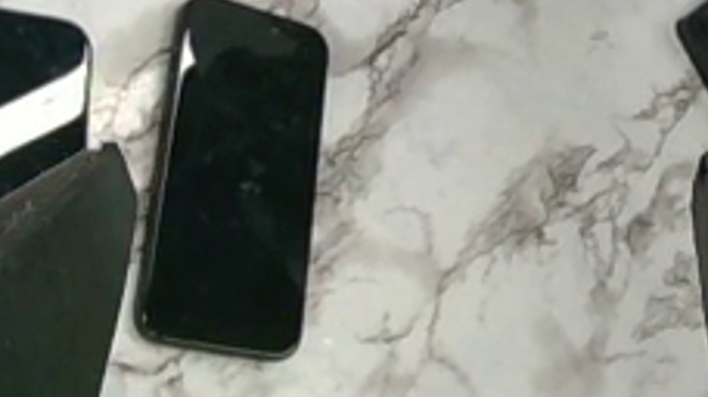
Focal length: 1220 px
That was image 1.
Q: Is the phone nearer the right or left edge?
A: Left.
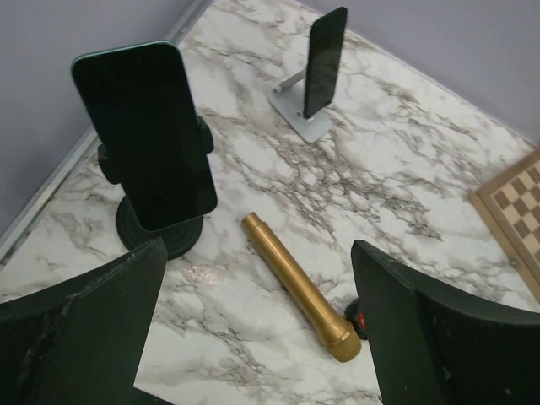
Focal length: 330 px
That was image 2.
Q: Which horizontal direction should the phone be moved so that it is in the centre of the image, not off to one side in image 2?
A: Right.
